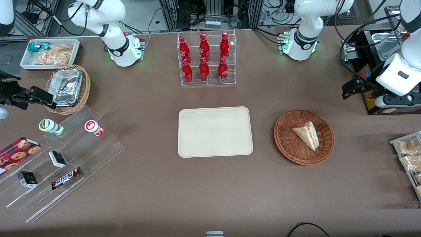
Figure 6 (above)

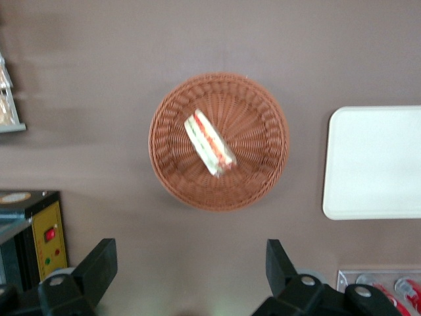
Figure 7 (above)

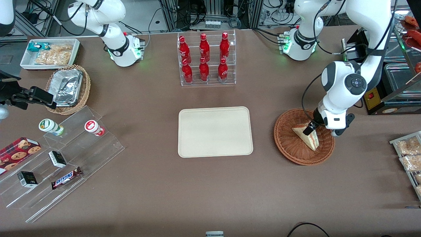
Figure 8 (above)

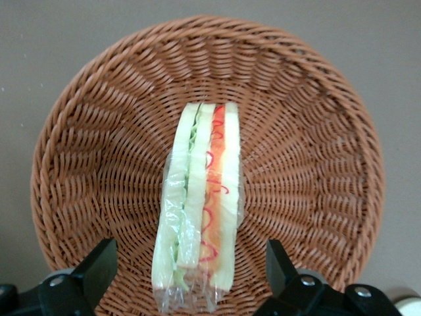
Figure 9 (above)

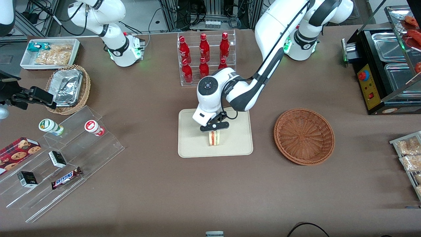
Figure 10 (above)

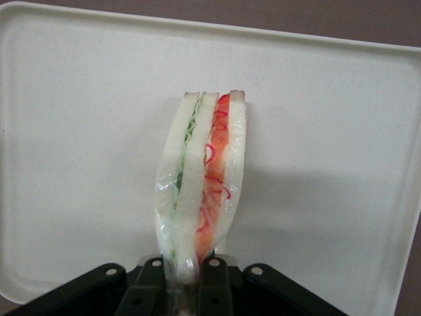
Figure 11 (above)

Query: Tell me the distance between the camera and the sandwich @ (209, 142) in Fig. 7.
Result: ~0.495 meters
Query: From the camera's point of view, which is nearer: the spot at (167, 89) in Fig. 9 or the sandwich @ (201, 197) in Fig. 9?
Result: The sandwich @ (201, 197) in Fig. 9
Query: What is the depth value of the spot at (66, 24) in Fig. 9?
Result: ~0.239 meters
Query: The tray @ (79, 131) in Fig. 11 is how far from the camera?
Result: ~0.225 meters
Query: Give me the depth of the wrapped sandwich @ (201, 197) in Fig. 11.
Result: ~0.132 meters
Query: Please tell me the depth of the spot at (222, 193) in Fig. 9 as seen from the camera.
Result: ~0.173 meters
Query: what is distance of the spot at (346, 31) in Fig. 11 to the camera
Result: ~0.206 meters
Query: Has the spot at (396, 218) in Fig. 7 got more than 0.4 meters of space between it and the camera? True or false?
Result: True
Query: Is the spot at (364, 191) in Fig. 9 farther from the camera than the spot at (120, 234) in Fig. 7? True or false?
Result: False
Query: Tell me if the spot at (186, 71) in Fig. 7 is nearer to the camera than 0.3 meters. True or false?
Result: False
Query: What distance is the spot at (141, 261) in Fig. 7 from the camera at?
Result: ~0.654 meters
